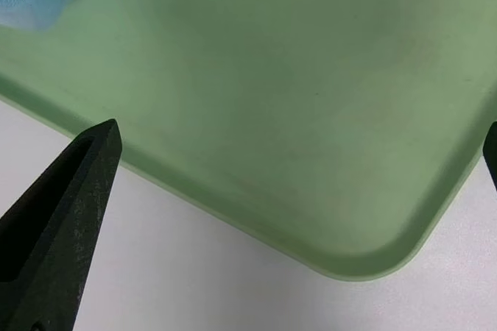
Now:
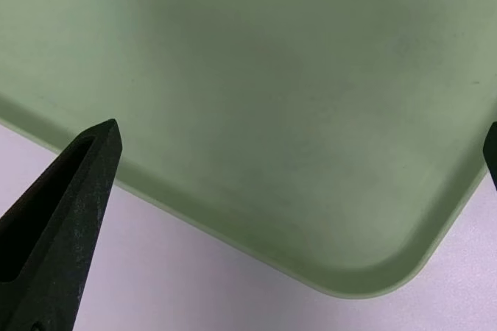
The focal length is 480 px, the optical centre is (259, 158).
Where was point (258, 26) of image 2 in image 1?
[267, 26]
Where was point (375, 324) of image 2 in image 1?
[372, 308]
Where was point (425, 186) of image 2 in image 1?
[420, 176]
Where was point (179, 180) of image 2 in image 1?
[190, 169]
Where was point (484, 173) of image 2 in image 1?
[475, 164]
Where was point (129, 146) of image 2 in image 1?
[144, 136]
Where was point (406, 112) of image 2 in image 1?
[403, 106]
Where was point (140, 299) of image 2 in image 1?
[151, 283]
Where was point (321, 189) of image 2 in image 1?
[323, 178]
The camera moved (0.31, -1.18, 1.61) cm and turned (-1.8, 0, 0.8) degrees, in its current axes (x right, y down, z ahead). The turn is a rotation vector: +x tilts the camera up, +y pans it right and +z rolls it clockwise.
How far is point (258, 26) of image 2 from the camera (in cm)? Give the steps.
In image 1: (267, 26)
Lens distortion: small
Without the rotation = (267, 26) rotated by (1.8, 0, -0.8) degrees = (265, 10)
Parallax in y = 10 - 26 = -16 px
Pixels from centre = 10 - 158 = -148 px
Depth = (focal length × move down - pixels from centre × move ahead) / parallax = (480 × (-1.18) - (-148) × 1.61) / (-16) = (-566.4 - (-238.28)) / (-16) = -328.12 / (-16) = 20.5 cm
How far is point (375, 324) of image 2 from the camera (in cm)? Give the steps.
In image 1: (372, 308)
Lens distortion: small
Without the rotation = (372, 308) rotated by (1.8, 0, -0.8) degrees = (373, 290)
Parallax in y = 290 - 324 = -34 px
Pixels from centre = 290 - 158 = 132 px
Depth = (focal length × move down - pixels from centre × move ahead) / parallax = (480 × (-1.18) - 132 × 1.61) / (-34) = (-566.4 - 212.52) / (-34) = -778.92 / (-34) = 22.9 cm
